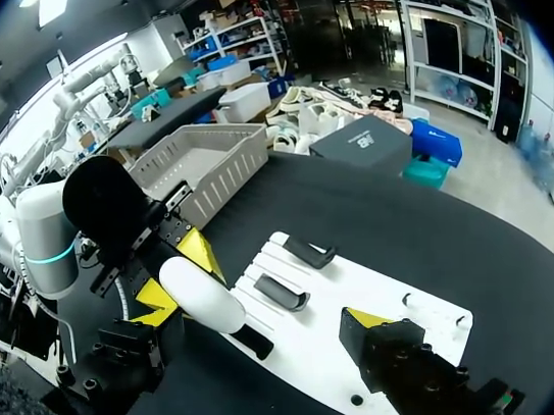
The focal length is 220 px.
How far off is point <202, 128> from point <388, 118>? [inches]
Looks like 30.0 in.
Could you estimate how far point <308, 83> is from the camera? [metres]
About 3.245 m.
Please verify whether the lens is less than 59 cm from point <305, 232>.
yep
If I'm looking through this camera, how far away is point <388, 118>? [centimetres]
80.6 cm.
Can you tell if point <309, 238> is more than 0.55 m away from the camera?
nope
